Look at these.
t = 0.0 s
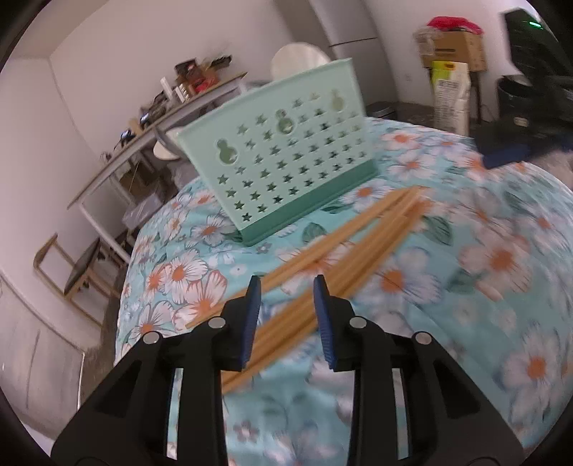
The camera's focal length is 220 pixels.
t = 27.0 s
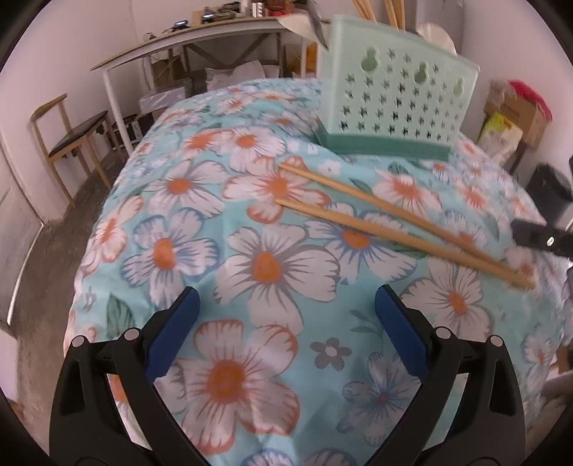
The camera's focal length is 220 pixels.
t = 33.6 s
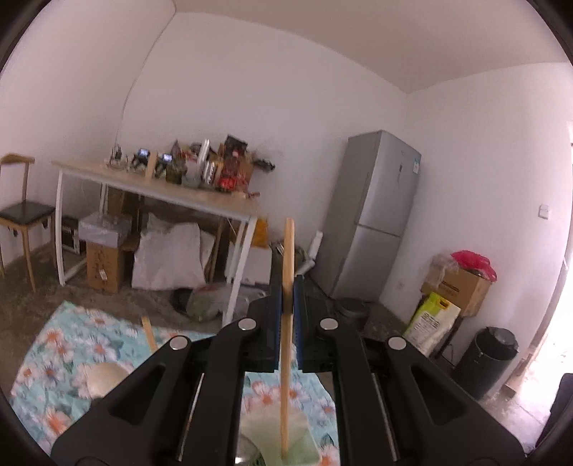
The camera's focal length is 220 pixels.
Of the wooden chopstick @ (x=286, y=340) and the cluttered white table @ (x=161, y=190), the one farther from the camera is the cluttered white table.
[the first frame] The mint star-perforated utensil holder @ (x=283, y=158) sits 20.0 cm from the camera.
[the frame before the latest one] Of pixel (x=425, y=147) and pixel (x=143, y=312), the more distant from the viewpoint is pixel (x=425, y=147).
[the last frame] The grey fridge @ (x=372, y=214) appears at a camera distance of 184.2 cm.
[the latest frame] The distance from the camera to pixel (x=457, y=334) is 116.7 cm.
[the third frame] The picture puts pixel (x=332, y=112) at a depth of 217.7 cm.
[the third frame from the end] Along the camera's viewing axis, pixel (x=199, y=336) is 6.7 cm out.
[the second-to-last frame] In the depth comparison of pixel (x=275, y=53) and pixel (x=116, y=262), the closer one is pixel (x=116, y=262).
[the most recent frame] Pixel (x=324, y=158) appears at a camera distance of 225.6 cm.
